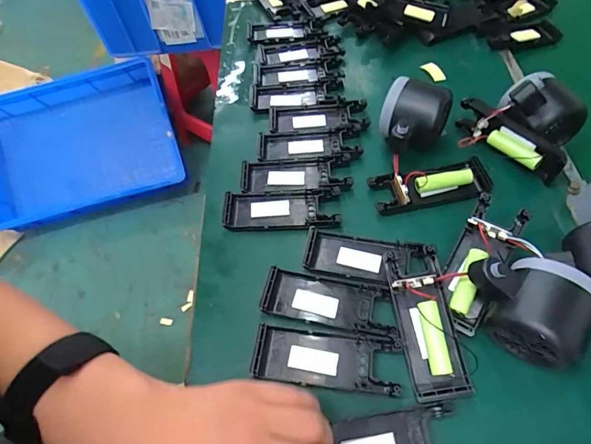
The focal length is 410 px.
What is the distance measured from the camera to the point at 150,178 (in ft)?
4.371

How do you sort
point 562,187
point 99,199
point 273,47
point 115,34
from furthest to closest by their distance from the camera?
point 99,199, point 115,34, point 273,47, point 562,187

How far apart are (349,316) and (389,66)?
328 mm

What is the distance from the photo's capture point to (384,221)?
1.222ft

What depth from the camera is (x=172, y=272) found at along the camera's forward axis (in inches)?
47.76

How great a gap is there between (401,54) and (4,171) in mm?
1299

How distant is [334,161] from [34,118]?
1309 mm

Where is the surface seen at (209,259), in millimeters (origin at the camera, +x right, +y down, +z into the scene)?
(-73, 32, 347)

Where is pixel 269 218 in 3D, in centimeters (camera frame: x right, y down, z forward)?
(-2.3, -0.3, 36.8)

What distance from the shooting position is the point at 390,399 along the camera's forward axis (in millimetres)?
276

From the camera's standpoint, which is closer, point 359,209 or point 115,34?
point 359,209

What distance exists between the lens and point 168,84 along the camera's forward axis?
1.273m

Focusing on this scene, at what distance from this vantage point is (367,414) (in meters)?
0.274

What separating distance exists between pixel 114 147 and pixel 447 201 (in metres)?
1.245

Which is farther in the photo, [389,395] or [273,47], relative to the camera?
[273,47]

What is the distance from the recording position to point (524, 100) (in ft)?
1.141

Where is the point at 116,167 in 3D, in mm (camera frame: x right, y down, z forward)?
(-595, -182, 1356)

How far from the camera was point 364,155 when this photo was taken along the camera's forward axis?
402 mm

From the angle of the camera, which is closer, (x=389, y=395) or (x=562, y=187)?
(x=389, y=395)

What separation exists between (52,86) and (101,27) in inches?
17.68

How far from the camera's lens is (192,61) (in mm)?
1365

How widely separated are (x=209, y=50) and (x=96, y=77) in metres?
0.485

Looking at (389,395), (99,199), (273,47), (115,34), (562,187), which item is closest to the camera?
(389,395)
